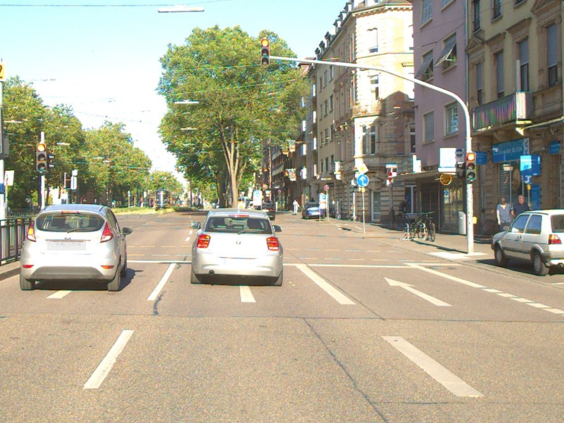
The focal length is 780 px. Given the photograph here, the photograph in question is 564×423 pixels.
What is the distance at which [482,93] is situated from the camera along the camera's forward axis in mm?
33678

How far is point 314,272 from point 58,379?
473 inches

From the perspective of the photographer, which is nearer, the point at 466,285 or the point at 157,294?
the point at 157,294

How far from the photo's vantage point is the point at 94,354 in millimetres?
7789

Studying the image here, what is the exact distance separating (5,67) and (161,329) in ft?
33.1

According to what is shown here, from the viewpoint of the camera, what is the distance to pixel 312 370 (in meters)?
7.33

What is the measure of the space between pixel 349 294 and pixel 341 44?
5736cm

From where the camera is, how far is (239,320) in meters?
10.4

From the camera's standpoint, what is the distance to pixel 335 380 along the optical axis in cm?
707

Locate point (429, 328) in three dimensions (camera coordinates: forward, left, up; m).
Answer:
(10.28, -1.93, -1.45)

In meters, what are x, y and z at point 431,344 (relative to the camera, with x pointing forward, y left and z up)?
(9.05, -1.71, -1.46)

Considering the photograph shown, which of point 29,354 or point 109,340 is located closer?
point 29,354

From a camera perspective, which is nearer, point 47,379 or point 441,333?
point 47,379

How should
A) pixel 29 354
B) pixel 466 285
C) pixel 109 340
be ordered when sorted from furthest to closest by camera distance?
pixel 466 285 → pixel 109 340 → pixel 29 354

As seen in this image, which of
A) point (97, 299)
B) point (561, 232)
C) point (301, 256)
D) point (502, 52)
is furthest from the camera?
point (502, 52)

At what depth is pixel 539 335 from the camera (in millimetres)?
9957

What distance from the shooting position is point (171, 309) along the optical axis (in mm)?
11275

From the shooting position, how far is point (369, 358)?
26.4ft

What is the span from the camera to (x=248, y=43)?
73.0 meters

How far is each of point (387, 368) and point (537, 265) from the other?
11.5 m

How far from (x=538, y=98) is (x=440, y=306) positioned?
17.8 meters

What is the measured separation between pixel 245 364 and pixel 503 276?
1219 cm

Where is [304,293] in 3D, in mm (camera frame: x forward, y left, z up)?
(13913, -394, -1401)
